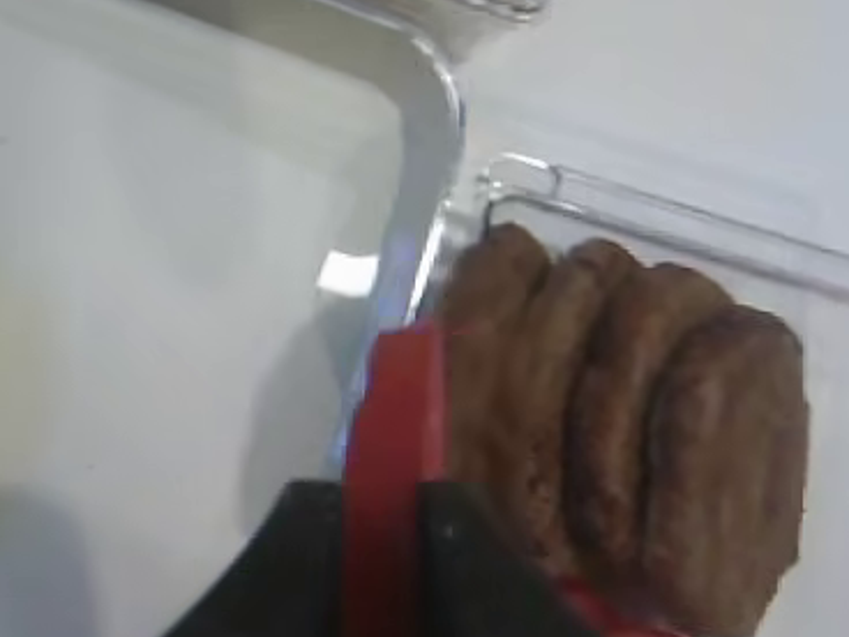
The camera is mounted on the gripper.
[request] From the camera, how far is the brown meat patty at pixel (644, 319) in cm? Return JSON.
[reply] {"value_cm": 27.9}
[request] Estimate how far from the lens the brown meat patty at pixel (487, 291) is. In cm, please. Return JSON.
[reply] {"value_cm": 25.4}
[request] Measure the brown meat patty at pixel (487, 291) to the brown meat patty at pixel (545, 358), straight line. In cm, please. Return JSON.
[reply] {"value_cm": 2.5}
